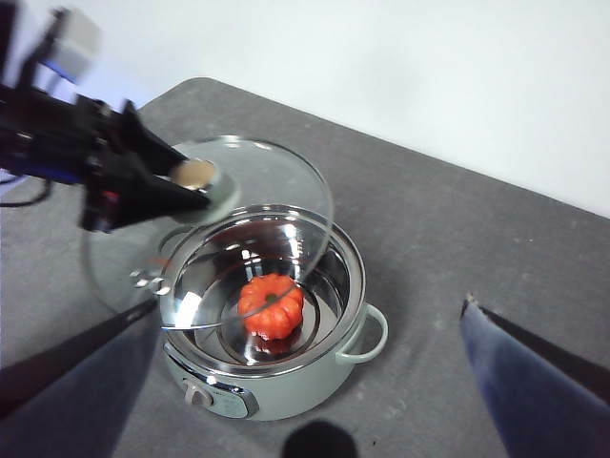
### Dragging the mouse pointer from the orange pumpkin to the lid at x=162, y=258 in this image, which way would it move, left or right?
left

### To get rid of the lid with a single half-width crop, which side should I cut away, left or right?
left

